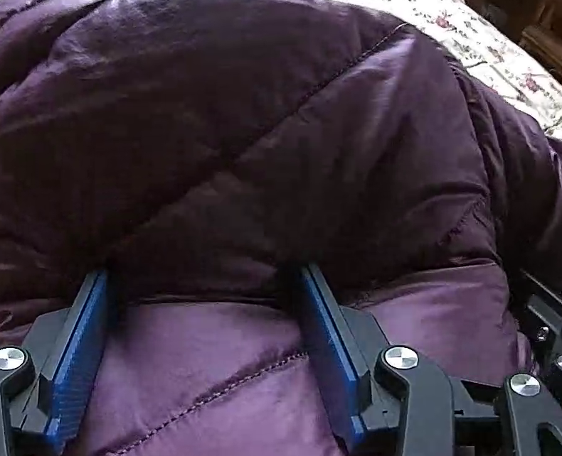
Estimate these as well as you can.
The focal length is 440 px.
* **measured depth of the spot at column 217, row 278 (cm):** 11.7
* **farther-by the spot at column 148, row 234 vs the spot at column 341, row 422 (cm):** 3.1
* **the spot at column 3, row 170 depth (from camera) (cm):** 10.3
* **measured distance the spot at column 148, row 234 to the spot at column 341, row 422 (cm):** 6.8
